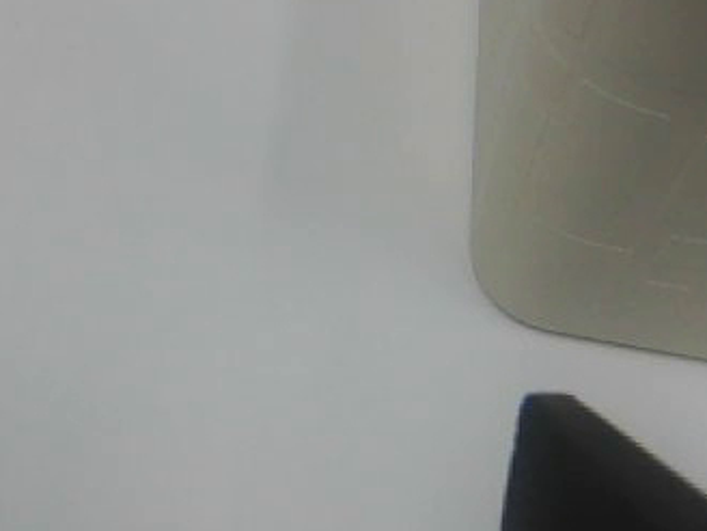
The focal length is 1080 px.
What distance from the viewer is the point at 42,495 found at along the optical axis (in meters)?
0.365

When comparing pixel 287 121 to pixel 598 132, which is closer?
pixel 598 132

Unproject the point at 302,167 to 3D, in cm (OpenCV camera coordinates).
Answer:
(-2.2, -4.2, 46.5)

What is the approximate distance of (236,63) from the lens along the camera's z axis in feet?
1.622

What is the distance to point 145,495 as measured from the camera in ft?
1.217

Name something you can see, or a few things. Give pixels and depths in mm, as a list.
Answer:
- beige basket (697, 143): 341 mm

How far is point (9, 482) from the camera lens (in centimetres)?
36.5

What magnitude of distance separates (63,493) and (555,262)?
19.0 centimetres

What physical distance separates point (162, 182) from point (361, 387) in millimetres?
122

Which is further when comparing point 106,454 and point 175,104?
point 175,104

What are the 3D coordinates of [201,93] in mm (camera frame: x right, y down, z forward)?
(-68, -78, 481)

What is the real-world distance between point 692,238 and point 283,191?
16.3cm

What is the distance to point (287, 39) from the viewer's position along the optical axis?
509 mm

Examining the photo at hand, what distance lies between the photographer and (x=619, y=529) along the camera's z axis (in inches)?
3.88

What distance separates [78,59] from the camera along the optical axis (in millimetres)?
482

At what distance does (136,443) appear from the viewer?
381 mm
